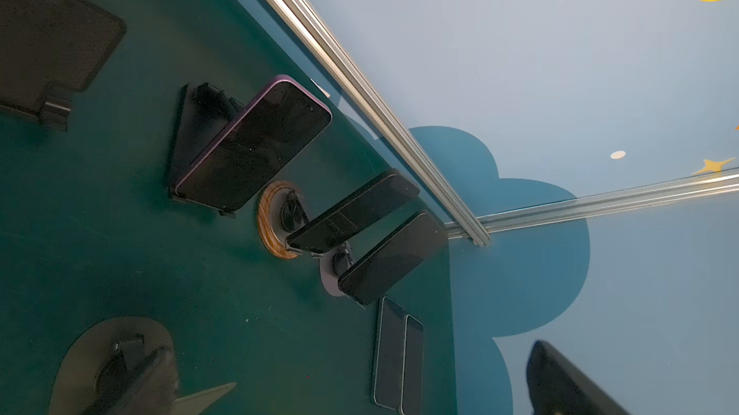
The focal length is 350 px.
Exercise: find the lateral displacement from the fingertips to the black phone stand @ (209, 108). Around 150 millimeters to the left.
How far does the hand need to go straight ahead to be even with the dark phone @ (412, 244)? That'd be 287 millimeters.
Would the gripper have to move left or right to meet the dark phone @ (412, 244)? Right.
How far is the black phone stand @ (209, 108) in front of your fingers, counting only the direction they point? Approx. 300 millimeters.
